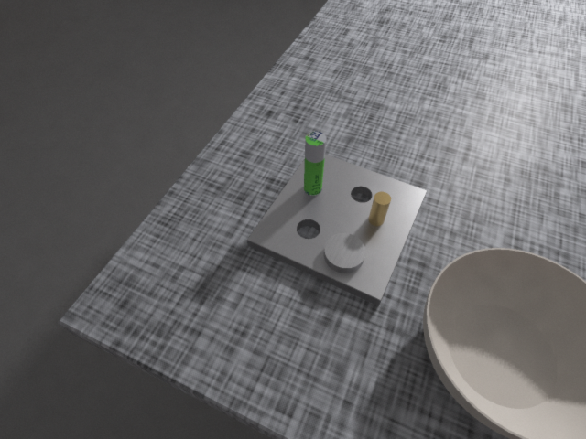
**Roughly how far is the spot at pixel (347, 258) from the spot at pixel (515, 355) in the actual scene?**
5.3 inches.

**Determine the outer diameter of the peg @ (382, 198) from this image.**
0.5 inches.

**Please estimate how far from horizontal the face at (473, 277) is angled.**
50 deg.

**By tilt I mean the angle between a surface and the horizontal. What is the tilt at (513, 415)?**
32 deg.

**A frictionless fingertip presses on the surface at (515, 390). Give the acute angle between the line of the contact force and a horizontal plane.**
90 deg.

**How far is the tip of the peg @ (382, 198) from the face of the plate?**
1.2 inches.

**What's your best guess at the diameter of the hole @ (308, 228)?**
0.8 inches.

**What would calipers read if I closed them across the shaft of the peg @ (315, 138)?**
0.7 inches.

